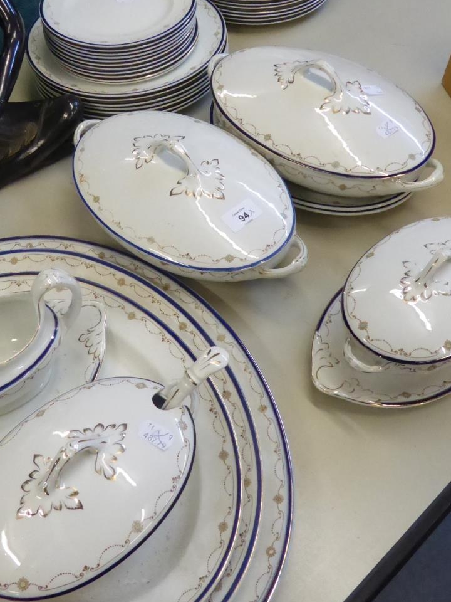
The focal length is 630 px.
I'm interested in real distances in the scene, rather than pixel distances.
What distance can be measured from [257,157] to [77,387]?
0.29 meters

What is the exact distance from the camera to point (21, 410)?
53 cm

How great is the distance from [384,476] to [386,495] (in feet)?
0.06

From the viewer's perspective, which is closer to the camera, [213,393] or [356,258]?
[213,393]

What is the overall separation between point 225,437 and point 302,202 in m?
0.29

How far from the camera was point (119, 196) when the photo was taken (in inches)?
23.6

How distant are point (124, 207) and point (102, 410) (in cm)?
22

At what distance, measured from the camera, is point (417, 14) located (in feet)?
3.14

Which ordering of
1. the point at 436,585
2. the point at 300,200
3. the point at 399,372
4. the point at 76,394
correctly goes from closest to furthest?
the point at 76,394, the point at 399,372, the point at 300,200, the point at 436,585

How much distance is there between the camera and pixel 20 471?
1.41 ft

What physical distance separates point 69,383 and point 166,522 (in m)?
0.14

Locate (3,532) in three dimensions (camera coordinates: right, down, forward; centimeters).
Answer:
(-15, 15, 41)

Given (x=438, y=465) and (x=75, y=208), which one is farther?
(x=75, y=208)

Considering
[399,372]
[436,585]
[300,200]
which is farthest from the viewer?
[436,585]

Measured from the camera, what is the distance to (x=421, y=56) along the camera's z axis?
0.89 metres

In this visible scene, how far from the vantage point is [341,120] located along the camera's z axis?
64cm

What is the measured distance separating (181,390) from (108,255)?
0.23 metres

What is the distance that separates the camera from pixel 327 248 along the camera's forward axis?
2.31 ft

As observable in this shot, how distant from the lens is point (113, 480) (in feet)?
1.41

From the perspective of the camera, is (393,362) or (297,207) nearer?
(393,362)

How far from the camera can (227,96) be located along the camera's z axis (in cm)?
67

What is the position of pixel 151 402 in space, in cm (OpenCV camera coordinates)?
(-5, 7, 46)

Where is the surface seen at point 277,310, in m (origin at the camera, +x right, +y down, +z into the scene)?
(0.05, 0.01, 0.65)
